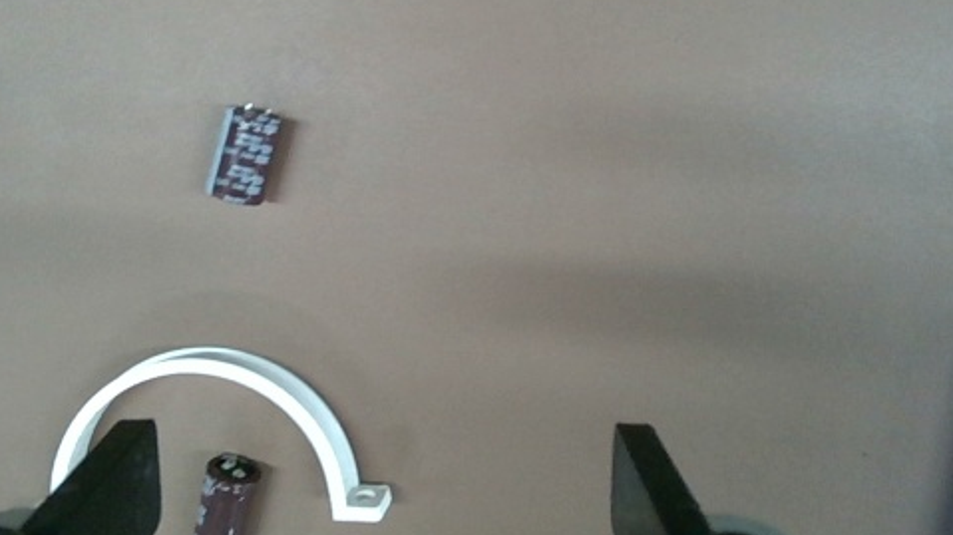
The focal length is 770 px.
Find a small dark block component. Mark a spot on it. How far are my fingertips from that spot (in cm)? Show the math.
Where the fingertips would meet: pixel (385, 465), depth ≈ 16.4 cm
Small dark block component: pixel (247, 152), depth ≈ 38.5 cm
Forward = object depth - fingertip depth = 38.5 - 16.4 = 22.1 cm
Right of the fingertips ≈ -8.3 cm
Down from the fingertips ≈ -7.3 cm
Total distance = √(forward² + right² + down²) = √(22.1² + (-8.3)² + (-7.3)²) = 24.7 cm
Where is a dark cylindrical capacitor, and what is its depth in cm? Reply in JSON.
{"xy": [227, 520], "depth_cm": 40.1}
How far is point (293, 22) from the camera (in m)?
0.403
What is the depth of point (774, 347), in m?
0.402
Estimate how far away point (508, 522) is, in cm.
41.9
